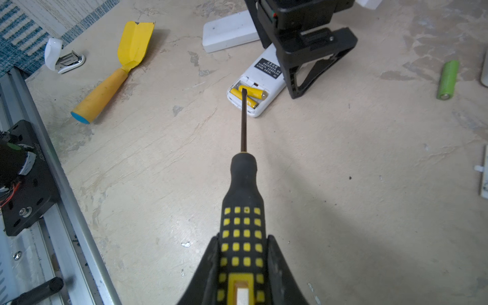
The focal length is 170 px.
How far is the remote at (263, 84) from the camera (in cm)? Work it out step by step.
Physical size: about 5.3 cm
Opposite edges: (247, 68), (276, 96)
Size in the image = sqrt((276 - 247)^2 + (96 - 68)^2) = 40 px
Distance from the camera = focal length * physical size / size in the image = 170 * 5.3 / 40 = 22.5 cm
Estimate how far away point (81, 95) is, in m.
0.316
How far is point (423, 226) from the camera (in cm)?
14.7
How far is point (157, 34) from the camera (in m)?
0.333
